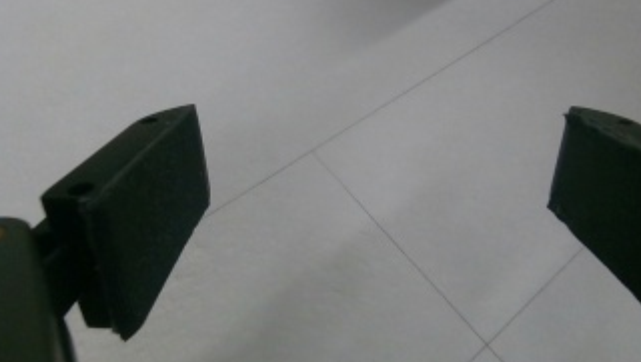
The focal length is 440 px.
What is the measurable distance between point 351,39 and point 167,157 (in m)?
0.141

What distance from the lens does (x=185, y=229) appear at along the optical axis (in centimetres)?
9.6

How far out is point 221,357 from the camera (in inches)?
5.37

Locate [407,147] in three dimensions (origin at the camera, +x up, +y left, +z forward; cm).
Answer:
(1.4, -3.5, 17.3)

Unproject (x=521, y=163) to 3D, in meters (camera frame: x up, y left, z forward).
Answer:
(0.007, -0.080, 0.167)

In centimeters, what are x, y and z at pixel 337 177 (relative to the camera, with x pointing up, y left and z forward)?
(0.2, -0.7, 16.7)

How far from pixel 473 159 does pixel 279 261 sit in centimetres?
8.5

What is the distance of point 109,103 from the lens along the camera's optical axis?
190 mm

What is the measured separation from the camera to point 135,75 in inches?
7.77

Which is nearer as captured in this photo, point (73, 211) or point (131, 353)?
point (73, 211)

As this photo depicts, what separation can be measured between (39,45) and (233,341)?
169mm

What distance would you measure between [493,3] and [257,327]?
192 millimetres

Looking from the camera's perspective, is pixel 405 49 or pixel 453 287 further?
pixel 405 49

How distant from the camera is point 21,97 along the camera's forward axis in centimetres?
19.3

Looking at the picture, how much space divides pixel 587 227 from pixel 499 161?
0.093 metres

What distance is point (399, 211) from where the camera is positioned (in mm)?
159

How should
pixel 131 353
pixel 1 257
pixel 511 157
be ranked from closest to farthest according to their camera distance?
1. pixel 1 257
2. pixel 131 353
3. pixel 511 157

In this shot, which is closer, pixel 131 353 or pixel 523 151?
pixel 131 353

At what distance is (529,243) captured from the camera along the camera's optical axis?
0.493 feet

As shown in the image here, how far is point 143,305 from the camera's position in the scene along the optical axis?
8.1 cm

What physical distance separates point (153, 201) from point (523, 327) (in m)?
0.118

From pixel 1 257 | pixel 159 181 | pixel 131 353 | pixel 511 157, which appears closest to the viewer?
pixel 1 257

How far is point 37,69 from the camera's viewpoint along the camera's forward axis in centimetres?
20.1
